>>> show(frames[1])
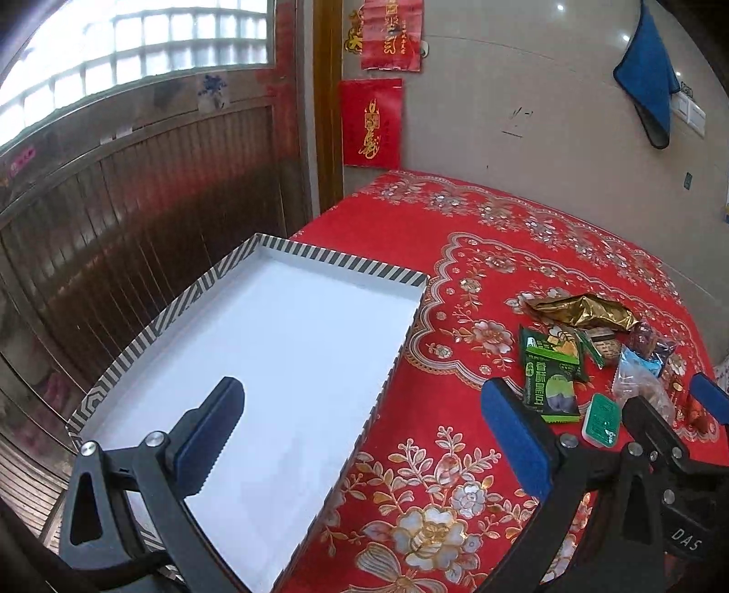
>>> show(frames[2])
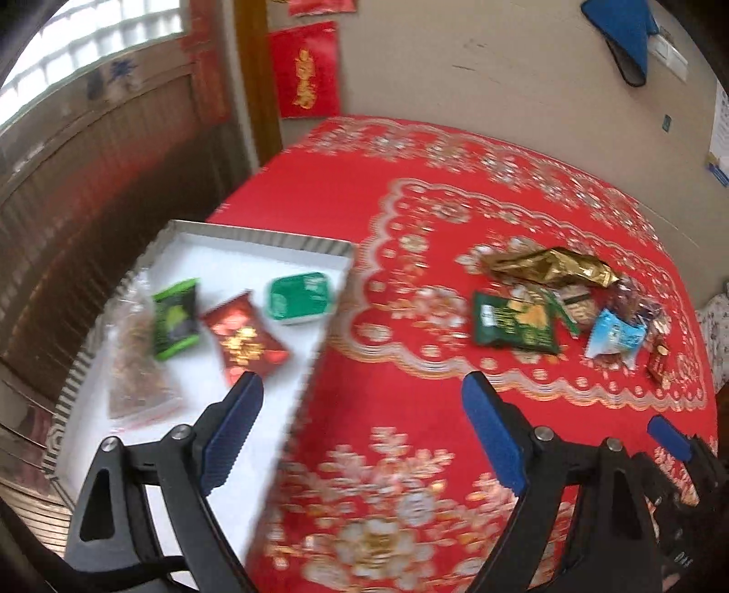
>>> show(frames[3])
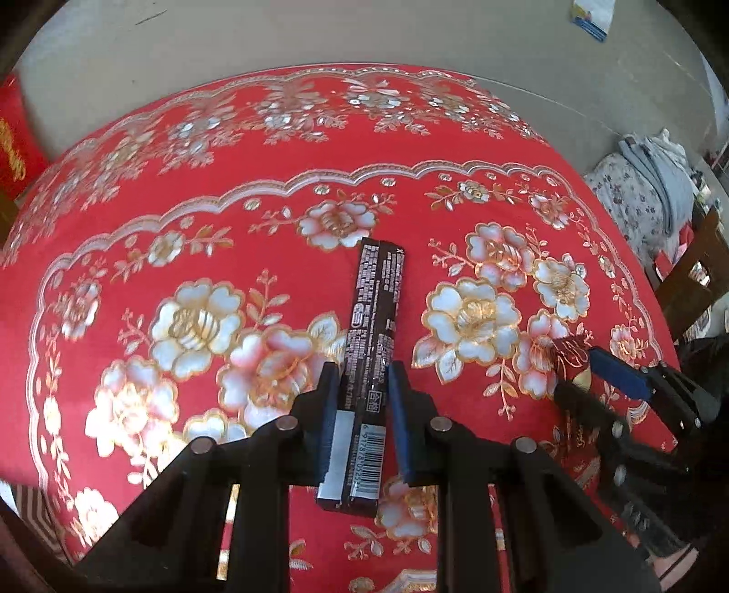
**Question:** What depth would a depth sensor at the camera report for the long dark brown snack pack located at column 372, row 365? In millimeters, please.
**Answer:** about 126 millimeters

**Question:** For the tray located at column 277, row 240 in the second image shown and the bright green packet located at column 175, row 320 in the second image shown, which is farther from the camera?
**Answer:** the tray

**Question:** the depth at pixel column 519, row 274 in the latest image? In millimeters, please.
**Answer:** about 173 millimeters

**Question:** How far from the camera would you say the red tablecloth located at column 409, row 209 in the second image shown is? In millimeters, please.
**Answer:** about 325 millimeters

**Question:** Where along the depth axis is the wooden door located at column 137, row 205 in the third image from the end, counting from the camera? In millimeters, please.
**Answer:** about 324 millimeters

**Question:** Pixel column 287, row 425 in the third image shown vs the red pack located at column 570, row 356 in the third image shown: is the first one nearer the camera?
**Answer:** yes

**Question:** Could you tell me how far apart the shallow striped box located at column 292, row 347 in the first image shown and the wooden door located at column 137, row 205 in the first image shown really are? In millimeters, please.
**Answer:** about 362 millimeters

